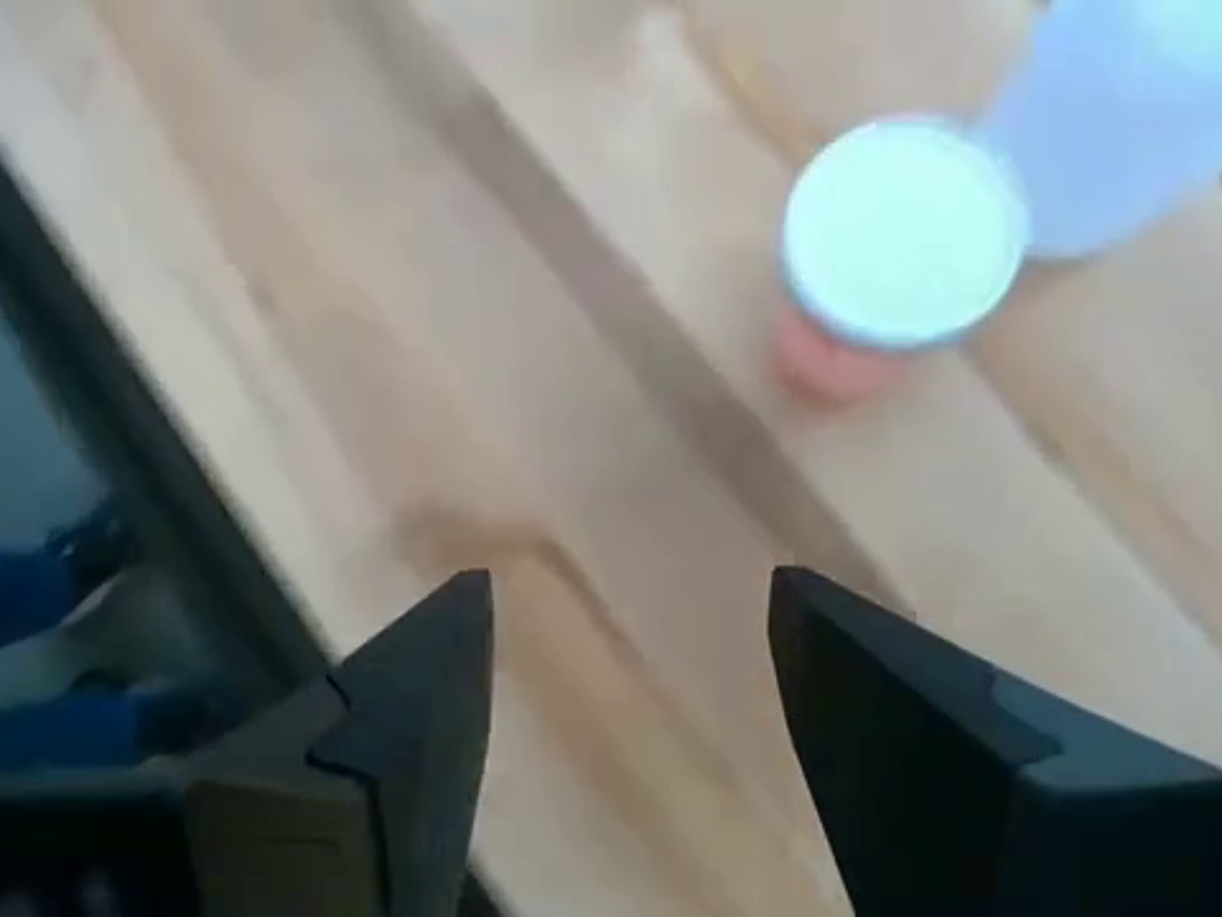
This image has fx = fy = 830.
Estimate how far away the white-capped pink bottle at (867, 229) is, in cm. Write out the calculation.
Physical span: about 2.5 cm
Endpoints: (820, 155), (941, 343)
Apparent span = sqrt((941 - 820)^2 + (343 - 155)^2) = 224 px
Distance from the camera = focal length * physical span / apparent span = 830 * 2.5 / 224 = 9.3 cm
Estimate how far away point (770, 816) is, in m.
0.148
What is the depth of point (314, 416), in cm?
17.0
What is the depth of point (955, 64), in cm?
15.1
